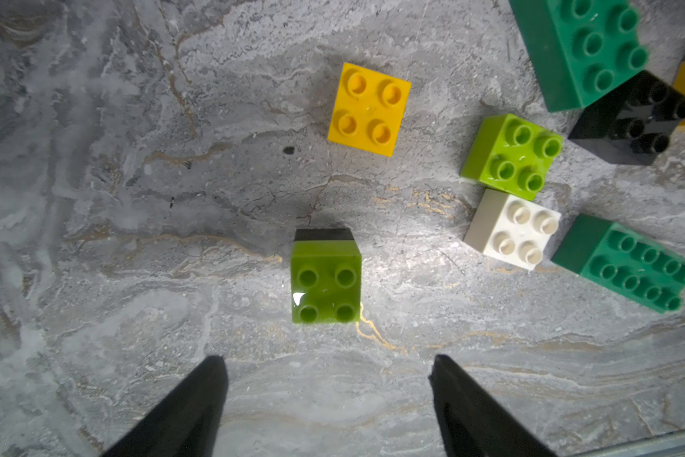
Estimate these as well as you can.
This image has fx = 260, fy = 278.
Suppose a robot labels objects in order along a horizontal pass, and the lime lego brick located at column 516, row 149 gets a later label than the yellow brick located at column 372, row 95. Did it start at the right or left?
Left
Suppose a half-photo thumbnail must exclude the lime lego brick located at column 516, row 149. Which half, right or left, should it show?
Left
